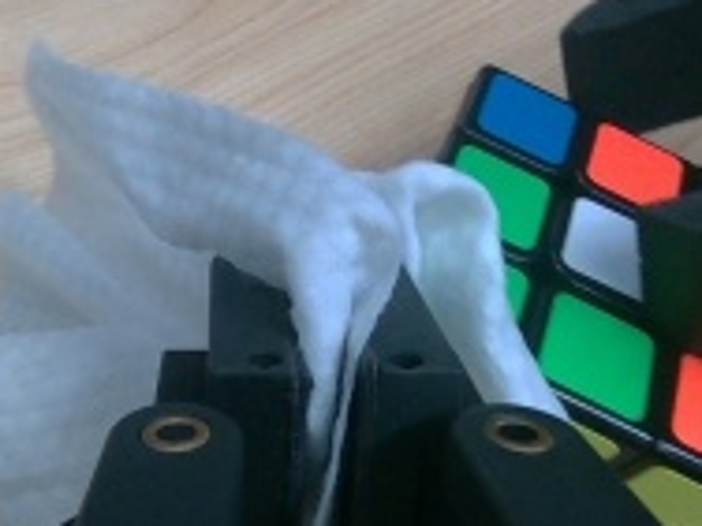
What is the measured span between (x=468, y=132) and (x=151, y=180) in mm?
54

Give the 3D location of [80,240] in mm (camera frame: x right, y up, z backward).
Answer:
(-38, 3, -110)

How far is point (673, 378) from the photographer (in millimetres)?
110

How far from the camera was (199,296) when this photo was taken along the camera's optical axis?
0.10m

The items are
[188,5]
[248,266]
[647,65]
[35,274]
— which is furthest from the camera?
[188,5]

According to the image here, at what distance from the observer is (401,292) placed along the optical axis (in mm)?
88

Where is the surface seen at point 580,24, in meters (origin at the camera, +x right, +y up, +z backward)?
(0.035, 0.038, -0.136)

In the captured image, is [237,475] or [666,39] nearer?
[237,475]

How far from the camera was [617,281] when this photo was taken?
117 mm

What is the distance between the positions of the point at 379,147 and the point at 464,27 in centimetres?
5.9

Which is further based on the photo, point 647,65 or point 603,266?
point 647,65

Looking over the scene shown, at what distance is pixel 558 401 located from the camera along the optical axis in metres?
0.10

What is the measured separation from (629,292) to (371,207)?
4.8cm

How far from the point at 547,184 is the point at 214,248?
5.6 cm

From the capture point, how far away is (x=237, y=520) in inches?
2.32

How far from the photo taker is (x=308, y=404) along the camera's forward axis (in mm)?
81

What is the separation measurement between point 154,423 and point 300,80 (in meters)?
0.15

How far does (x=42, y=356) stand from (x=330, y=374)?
0.05 m

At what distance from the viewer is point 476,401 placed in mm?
78

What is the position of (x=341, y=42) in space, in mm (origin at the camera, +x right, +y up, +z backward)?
(-3, 58, -219)

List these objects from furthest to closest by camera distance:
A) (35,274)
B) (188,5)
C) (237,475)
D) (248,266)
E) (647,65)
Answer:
(188,5), (647,65), (35,274), (248,266), (237,475)

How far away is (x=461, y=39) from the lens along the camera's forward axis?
0.769 ft

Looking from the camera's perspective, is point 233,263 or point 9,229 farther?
point 9,229
